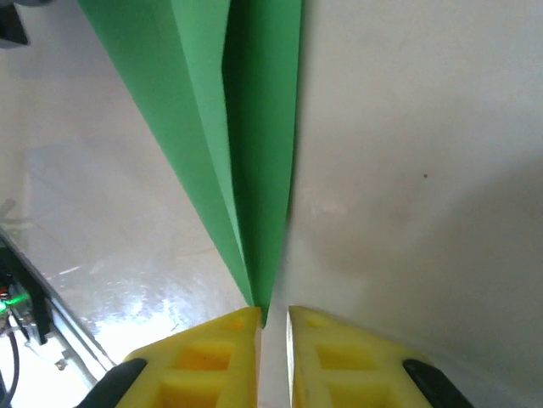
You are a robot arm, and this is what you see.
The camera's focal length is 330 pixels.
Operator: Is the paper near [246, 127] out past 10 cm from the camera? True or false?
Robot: false
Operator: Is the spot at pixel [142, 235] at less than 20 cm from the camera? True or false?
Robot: true
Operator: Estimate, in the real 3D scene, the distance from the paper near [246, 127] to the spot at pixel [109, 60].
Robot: 7.8 cm
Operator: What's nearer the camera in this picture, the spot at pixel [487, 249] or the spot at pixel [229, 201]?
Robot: the spot at pixel [487, 249]
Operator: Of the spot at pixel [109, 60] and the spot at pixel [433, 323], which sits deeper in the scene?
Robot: the spot at pixel [109, 60]
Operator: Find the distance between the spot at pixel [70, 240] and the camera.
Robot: 20.4 cm
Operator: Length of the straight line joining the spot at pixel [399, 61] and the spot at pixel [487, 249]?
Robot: 3.9 cm
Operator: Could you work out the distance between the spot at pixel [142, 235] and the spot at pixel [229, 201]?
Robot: 7.1 cm
